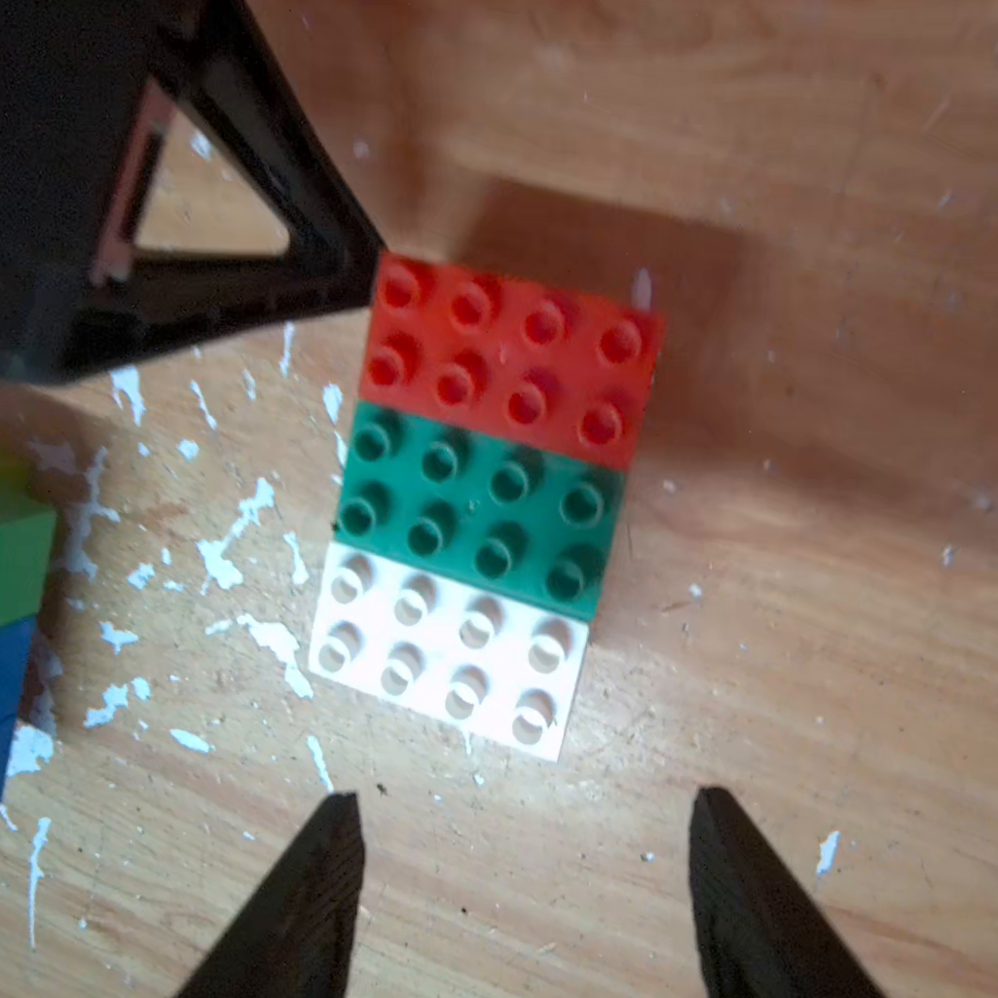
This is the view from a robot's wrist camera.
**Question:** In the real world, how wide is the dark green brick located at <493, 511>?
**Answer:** 30 millimetres

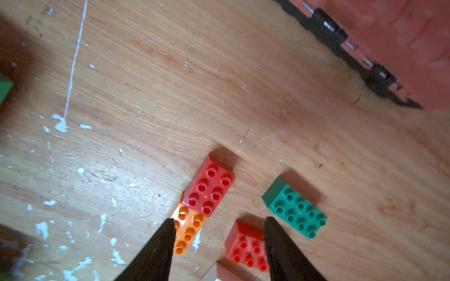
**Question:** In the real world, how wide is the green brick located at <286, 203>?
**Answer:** 30 millimetres

